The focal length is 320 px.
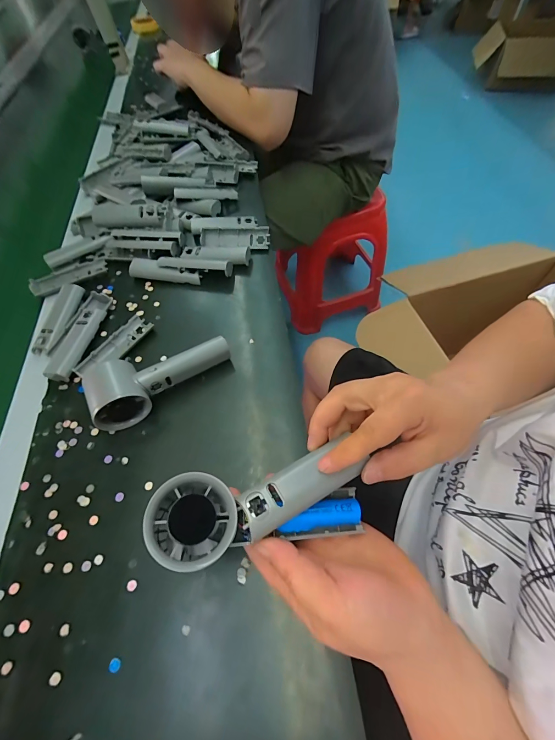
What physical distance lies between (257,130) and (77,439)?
0.700m

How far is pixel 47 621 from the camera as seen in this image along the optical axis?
0.268 m

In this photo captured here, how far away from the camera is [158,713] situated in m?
0.236

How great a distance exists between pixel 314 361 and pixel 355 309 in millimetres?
807

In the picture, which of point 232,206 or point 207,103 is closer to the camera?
point 232,206

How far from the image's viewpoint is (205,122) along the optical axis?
71.0 centimetres

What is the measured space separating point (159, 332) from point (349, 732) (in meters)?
0.423

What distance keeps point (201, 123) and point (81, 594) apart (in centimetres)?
85.9

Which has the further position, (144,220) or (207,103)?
(207,103)

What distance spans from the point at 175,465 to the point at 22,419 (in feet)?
0.647

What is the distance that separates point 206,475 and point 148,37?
5.585 ft

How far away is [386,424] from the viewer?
215 millimetres

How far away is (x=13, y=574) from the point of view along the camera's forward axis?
0.942ft

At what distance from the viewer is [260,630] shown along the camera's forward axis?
0.263 metres

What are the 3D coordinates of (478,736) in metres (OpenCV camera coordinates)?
(0.119, 0.218, 0.188)

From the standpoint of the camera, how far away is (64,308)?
0.431m

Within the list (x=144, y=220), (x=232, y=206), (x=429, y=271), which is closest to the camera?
(x=144, y=220)

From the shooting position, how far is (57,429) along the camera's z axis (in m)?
0.356

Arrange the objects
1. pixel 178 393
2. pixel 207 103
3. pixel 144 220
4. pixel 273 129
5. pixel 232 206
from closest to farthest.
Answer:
1. pixel 178 393
2. pixel 144 220
3. pixel 232 206
4. pixel 273 129
5. pixel 207 103

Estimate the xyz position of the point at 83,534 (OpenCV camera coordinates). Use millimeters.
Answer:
(-184, 156, 300)

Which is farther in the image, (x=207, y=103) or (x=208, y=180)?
(x=207, y=103)

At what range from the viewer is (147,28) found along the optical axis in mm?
1184

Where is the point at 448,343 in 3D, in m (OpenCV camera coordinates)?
(0.497, -0.078, 0.921)
